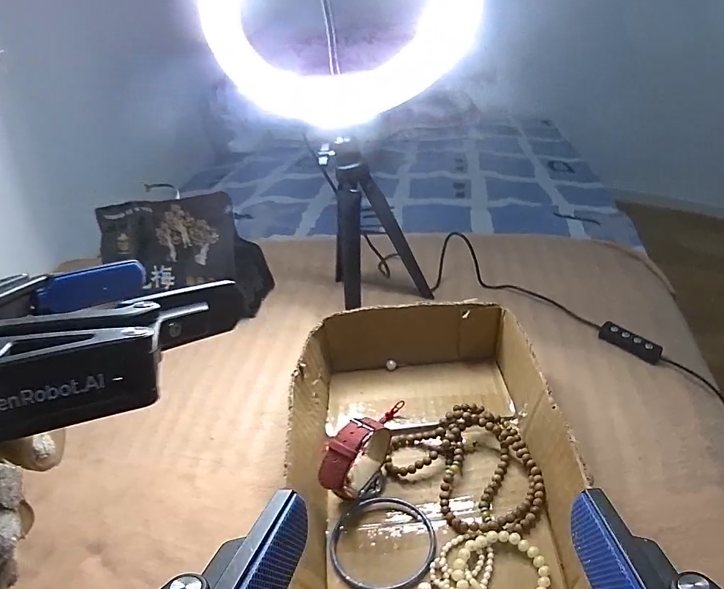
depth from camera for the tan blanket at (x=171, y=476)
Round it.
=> ~33cm
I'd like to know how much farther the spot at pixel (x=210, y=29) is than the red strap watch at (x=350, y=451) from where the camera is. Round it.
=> ~10cm
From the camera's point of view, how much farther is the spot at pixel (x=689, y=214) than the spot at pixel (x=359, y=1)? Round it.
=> ~115cm
